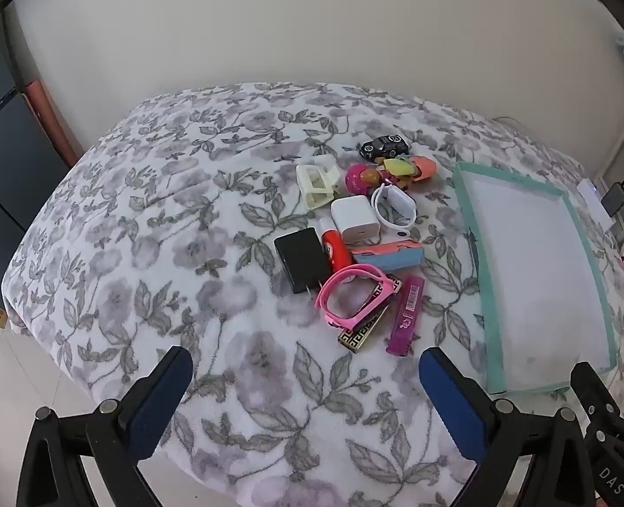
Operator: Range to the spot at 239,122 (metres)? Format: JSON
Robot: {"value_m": 0.447}
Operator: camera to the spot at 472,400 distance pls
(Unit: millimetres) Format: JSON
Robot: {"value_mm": 66}
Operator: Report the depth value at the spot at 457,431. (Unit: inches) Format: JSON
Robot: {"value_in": 2.7}
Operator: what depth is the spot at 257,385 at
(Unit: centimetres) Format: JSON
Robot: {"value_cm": 20.8}
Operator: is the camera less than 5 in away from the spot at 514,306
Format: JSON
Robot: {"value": false}
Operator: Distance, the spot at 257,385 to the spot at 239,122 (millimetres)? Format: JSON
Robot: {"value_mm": 441}
